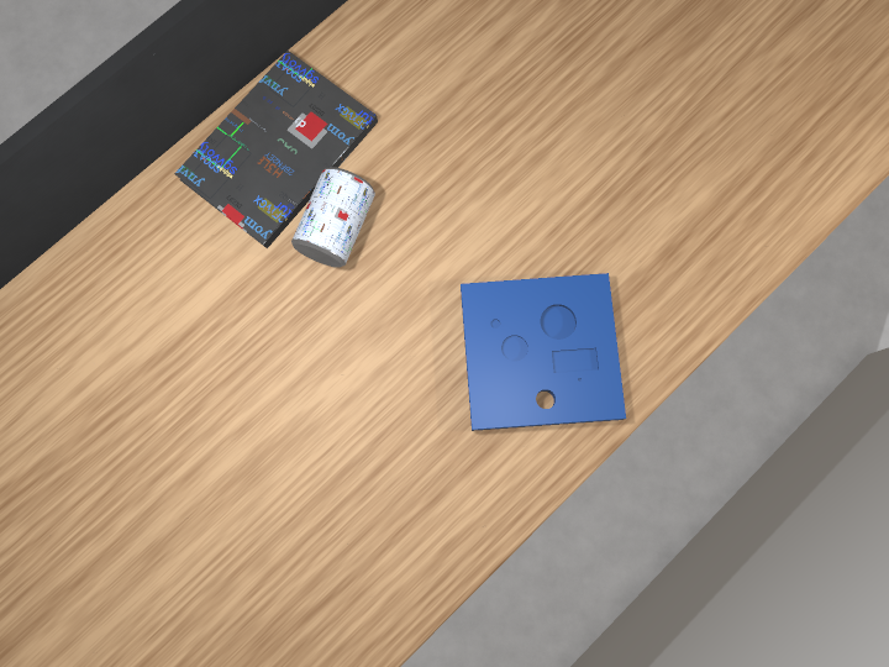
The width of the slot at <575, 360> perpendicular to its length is 3 cm.
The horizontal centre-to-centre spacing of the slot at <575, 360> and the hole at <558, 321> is 5 cm.
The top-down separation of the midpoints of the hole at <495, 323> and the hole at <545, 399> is 11 cm.
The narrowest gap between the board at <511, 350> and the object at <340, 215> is 15 cm.
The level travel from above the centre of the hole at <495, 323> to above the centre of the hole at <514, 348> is 4 cm.
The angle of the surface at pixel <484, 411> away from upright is 90°.
